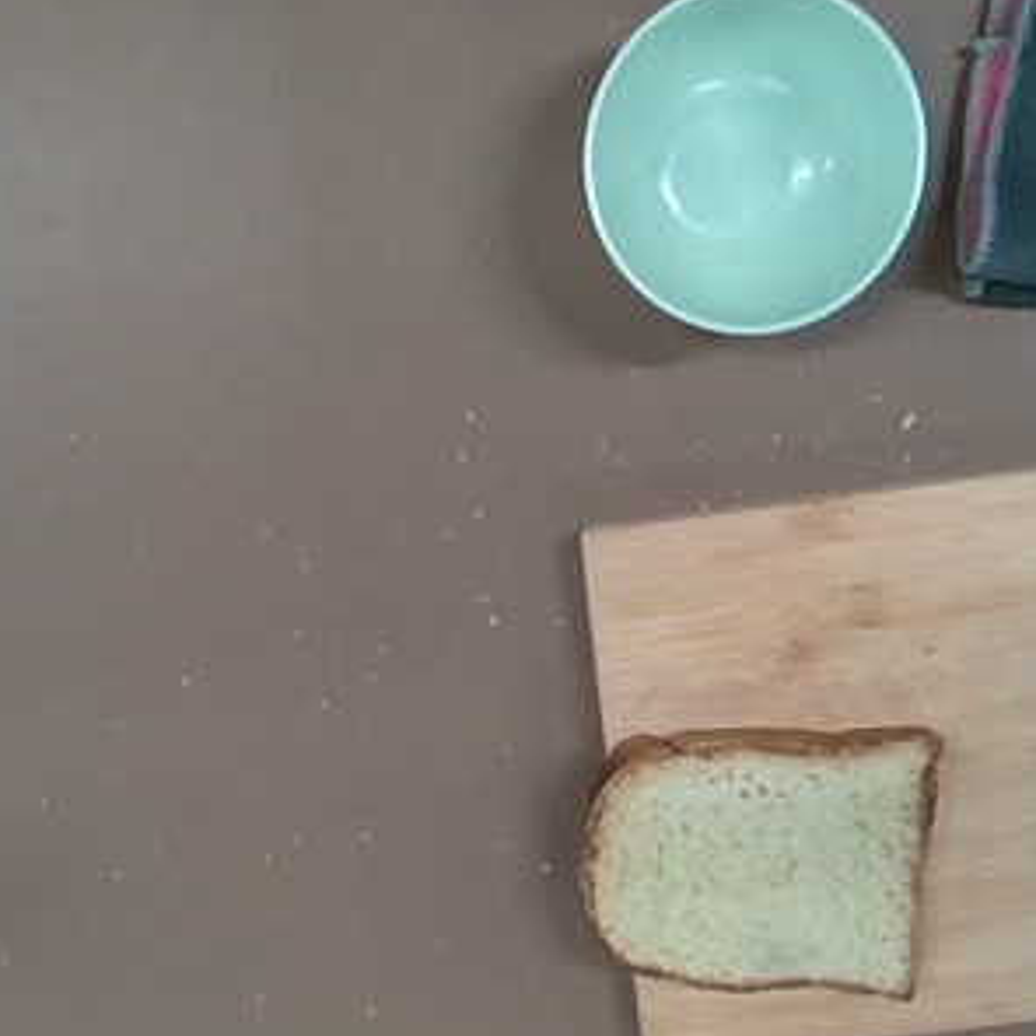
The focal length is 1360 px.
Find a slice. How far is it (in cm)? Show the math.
Location: (764, 859)
Endpoints: (586, 846), (925, 865)
Apparent span = sqrt((925 - 586)^2 + (865 - 846)^2) = 340 px
Real span ≈ 13.9 cm
Distance from the camera = focal length * real span / apparent span = 1360 * 13.9 / 340 = 55.6 cm
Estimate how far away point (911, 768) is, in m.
0.543
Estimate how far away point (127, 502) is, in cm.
55.6
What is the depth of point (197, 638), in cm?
56.8
